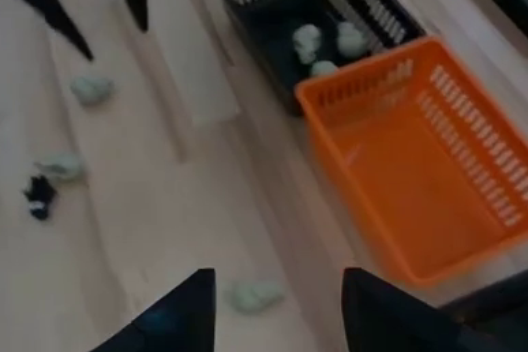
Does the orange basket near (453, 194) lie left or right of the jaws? right
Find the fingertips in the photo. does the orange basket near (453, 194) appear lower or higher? Higher.
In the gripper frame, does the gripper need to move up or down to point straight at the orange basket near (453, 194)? down
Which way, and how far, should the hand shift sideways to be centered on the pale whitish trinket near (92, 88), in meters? left: 0.128
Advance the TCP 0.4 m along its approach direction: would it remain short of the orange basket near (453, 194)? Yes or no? No.
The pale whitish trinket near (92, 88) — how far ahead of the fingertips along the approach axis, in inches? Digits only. 11.1
